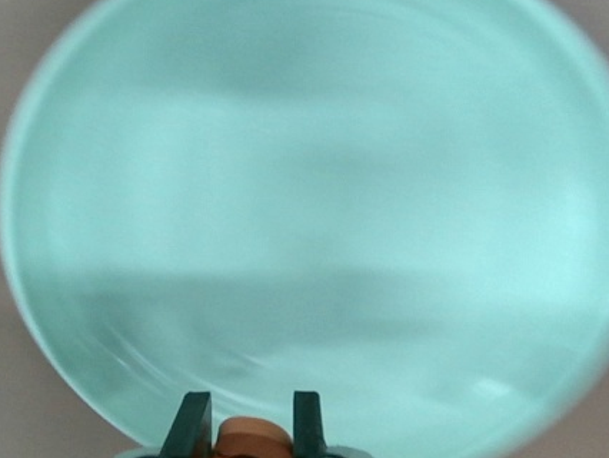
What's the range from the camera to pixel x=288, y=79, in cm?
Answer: approximately 16.4 cm
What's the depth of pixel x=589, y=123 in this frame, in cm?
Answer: approximately 15.9 cm
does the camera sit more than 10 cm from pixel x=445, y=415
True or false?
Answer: true
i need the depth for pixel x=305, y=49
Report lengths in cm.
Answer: approximately 16.0 cm
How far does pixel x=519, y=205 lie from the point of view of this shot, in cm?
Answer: approximately 18.0 cm
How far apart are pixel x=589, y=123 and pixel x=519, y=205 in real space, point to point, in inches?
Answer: approximately 1.3 in
